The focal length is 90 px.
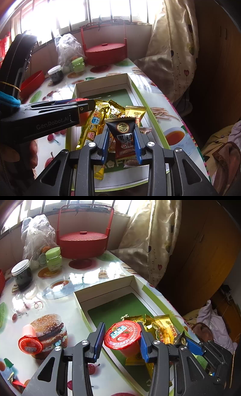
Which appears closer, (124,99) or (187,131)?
(187,131)

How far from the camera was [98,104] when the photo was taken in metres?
0.16

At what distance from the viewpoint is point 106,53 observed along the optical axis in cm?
36.7

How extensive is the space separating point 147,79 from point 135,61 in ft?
1.35

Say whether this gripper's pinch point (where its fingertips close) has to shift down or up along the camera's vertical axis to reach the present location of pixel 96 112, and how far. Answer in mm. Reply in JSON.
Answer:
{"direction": "up", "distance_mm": 20}

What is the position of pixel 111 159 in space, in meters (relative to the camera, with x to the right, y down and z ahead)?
(-0.014, 0.092, 0.128)

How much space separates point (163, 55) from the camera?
1.622 feet

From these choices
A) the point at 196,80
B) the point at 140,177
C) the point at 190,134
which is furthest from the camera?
the point at 196,80

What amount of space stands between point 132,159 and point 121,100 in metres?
0.14

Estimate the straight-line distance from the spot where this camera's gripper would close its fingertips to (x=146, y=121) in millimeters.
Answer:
67

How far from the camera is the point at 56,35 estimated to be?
39.3 cm

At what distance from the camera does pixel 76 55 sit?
391 mm

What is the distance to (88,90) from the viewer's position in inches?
9.92

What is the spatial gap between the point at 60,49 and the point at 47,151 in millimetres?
445

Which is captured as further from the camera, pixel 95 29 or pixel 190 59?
pixel 95 29

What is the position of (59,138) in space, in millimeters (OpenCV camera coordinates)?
(-132, 77, 160)

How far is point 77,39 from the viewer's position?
44.5cm

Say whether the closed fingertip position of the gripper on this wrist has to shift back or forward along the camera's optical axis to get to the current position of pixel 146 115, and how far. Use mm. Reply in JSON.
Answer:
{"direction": "forward", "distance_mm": 46}

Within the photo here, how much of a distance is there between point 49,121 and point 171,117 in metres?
0.20

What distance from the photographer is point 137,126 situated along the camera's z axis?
0.354 ft

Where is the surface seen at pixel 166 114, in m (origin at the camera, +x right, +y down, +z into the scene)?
(0.100, 0.025, 0.181)

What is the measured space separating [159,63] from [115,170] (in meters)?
0.58

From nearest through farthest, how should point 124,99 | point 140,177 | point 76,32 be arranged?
1. point 140,177
2. point 124,99
3. point 76,32

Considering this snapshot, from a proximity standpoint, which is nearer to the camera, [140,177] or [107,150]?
[107,150]

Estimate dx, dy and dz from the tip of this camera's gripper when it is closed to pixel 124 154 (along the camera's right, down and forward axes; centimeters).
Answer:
(0.5, 3.1, -2.2)

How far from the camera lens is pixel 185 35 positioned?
0.33m

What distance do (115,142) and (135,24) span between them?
71.9cm
